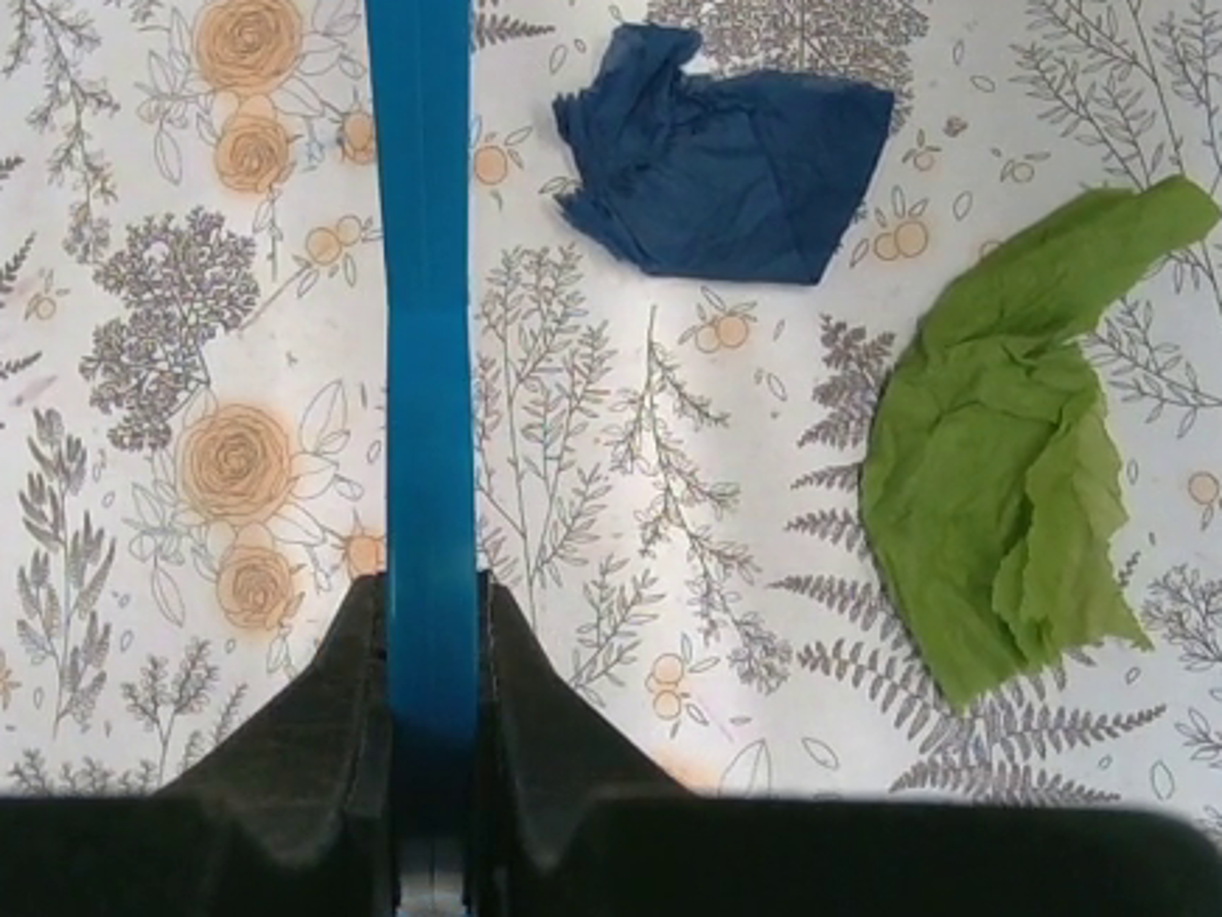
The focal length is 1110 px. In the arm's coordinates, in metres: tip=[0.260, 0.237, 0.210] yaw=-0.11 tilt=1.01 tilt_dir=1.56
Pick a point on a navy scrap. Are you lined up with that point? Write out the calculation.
Navy scrap: at (718, 172)
Spot straight below the gripper: (555, 607)
Offset right in the picture ≈ 0.052 m
Offset up in the picture ≈ 0.130 m
Picture right, in the arm's axes = (cos(yaw), sin(yaw)) = (cos(-0.11), sin(-0.11)) = (0.994, -0.110)
Picture up, in the arm's axes = (-sin(yaw), cos(yaw)) = (0.110, 0.994)
Move = offset right · picture right + offset up · picture up = 0.052 · (0.994, -0.110) + 0.130 · (0.110, 0.994) = (0.066, 0.123) m
Goal = tip + move = (0.260, 0.237) + (0.066, 0.123) = (0.326, 0.360) m
Length of the move = √(0.066² + 0.123²) = 0.140 m
Lined up (within 0.02 m)? 0.140 ≥ 0.02, so no
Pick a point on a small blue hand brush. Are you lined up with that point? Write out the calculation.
Small blue hand brush: at (410, 200)
Spot straight below the gripper: (555, 607)
Offset right in the picture ≈ 0.010 m (as if seen from straight overhead; perspective puts the point's pixel left of the landing spot)
Offset up in the picture ≈ 0.031 m
Picture right, in the arm's axes = (cos(yaw), sin(yaw)) = (cos(-0.11), sin(-0.11)) = (0.994, -0.110)
Picture up, in the arm's axes = (-sin(yaw), cos(yaw)) = (0.110, 0.994)
Move = offset right · picture right + offset up · picture up = 0.010 · (0.994, -0.110) + 0.031 · (0.110, 0.994) = (0.013, 0.030) m
Goal = tip + move = (0.260, 0.237) + (0.013, 0.030) = (0.273, 0.267) m
Length of the move = √(0.013² + 0.030²) = 0.033 m
Lined up (within 0.02 m)? 0.033 ≥ 0.02, so no
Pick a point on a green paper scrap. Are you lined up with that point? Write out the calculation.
Green paper scrap: at (1010, 452)
Spot straight below the gripper: (555, 607)
Offset right in the picture ≈ 0.130 m
Offset up in the picture ≈ 0.044 m
Picture right, in the arm's axes = (cos(yaw), sin(yaw)) = (cos(-0.11), sin(-0.11)) = (0.994, -0.110)
Picture up, in the arm's axes = (-sin(yaw), cos(yaw)) = (0.110, 0.994)
Move = offset right · picture right + offset up · picture up = 0.130 · (0.994, -0.110) + 0.044 · (0.110, 0.994) = (0.134, 0.029) m
Goal = tip + move = (0.260, 0.237) + (0.134, 0.029) = (0.394, 0.266) m
Length of the move = √(0.134² + 0.029²) = 0.137 m
Lined up (within 0.02 m)? 0.137 ≥ 0.02, so no
